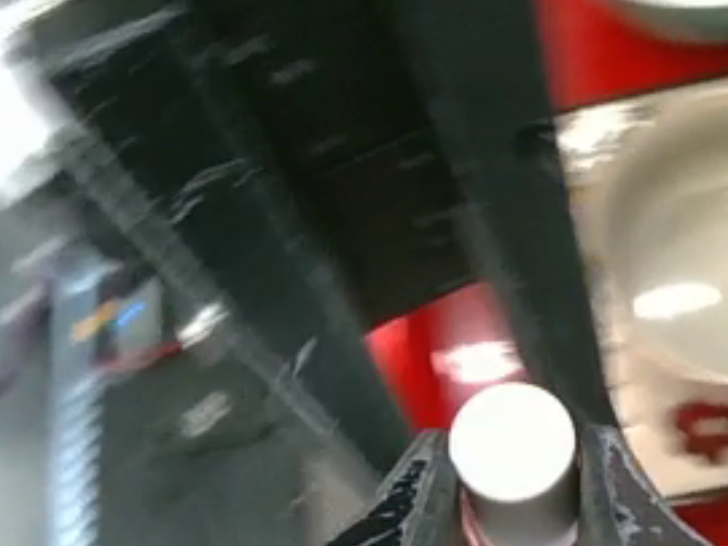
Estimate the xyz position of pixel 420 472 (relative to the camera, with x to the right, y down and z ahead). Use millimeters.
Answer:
(7, 23, 123)

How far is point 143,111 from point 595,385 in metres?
0.081

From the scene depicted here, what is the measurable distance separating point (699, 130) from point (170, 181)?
14.60 inches

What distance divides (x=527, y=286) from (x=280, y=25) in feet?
0.176

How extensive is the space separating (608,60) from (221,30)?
454 mm

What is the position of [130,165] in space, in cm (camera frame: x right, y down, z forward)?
(-3.1, -1.4, 15.1)

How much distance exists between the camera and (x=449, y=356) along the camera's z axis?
502 mm

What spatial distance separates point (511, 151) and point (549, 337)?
0.099ft

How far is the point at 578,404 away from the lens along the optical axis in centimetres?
16.8

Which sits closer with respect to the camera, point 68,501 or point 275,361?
point 275,361

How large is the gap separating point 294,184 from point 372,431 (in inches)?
1.74

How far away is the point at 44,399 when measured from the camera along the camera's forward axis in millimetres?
593

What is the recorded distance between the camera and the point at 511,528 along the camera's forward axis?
0.135 metres

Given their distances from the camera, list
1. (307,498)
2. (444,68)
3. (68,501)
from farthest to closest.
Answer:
(68,501)
(307,498)
(444,68)

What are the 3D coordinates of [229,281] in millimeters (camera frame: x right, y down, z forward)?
(-19, 1, 160)

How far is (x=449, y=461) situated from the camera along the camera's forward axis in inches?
5.03

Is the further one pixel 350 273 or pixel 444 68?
pixel 350 273

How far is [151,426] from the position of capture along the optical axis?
22.14 inches

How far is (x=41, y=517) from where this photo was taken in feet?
1.845

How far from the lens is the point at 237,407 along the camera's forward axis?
551 mm

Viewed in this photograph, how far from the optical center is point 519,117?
0.518ft

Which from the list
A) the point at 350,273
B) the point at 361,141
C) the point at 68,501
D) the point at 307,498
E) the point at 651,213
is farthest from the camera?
the point at 68,501

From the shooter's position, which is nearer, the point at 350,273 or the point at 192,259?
the point at 192,259
